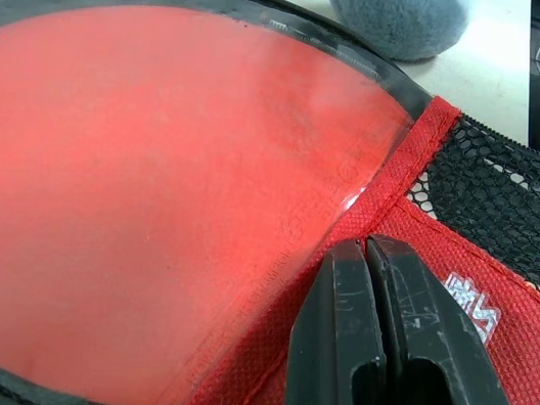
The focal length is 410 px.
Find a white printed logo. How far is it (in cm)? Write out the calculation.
Location: (484, 316)
Edge pixels: (455, 273), (493, 330)
Size in the image = sqrt((493 - 455)**2 + (330 - 273)**2) = 69 px
Physical size ~ 1.7 cm
Distance = focal length * physical size / size in the image = 410 * 1.7 / 69 = 10.1 cm
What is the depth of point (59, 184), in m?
0.105
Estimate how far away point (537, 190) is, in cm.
12.5
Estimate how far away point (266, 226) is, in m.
0.111
